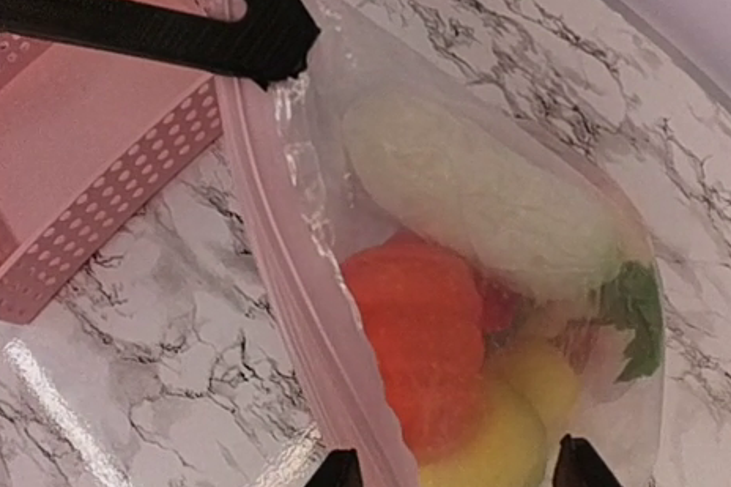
<question>Would the NumPy slice img[:, :img.shape[1] // 2] include the whitish-green cabbage near column 538, row 227?</question>
<answer>no</answer>
<question>Of the left or right border of the picture, which does the whitish-green cabbage near column 538, row 227 sit nearer to?</question>
<answer>right</answer>
<question>If the items were numbered upward starting from the bottom of the picture, which of the whitish-green cabbage near column 538, row 227 or the yellow fruit near column 463, row 479 gets the smaller number?</question>
<answer>the yellow fruit</answer>
